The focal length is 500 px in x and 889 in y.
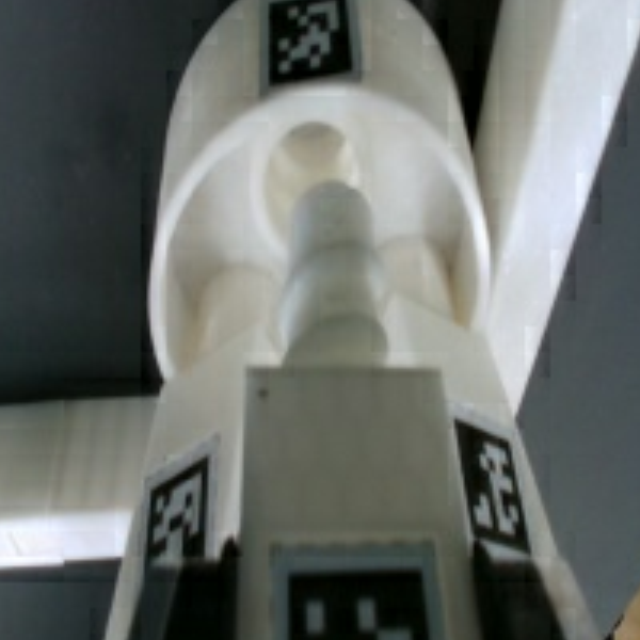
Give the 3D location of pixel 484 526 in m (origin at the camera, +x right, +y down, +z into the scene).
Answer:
(0.043, 0.030, 0.131)

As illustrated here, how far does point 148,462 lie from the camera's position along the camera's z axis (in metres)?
0.151

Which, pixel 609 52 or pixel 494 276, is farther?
pixel 494 276

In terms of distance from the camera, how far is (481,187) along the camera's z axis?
0.510ft

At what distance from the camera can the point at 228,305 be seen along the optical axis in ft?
0.536

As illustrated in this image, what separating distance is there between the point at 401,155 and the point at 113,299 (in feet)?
0.355

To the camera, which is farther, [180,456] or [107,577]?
[107,577]

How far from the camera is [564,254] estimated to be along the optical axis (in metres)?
0.146

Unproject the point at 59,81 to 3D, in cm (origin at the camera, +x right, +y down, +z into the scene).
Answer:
(-7.5, -3.8, 14.6)

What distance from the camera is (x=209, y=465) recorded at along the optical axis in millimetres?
140

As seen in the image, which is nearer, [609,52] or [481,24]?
[609,52]

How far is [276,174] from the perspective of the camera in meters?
0.147

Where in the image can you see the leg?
(363, 529)

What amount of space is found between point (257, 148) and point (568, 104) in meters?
0.079

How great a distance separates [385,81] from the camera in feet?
0.397

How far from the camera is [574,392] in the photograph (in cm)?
22.9

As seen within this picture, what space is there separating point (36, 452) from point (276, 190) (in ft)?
0.399

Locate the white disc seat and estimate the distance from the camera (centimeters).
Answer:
(235, 209), 15.7 centimeters

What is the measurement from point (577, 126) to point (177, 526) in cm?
11.9
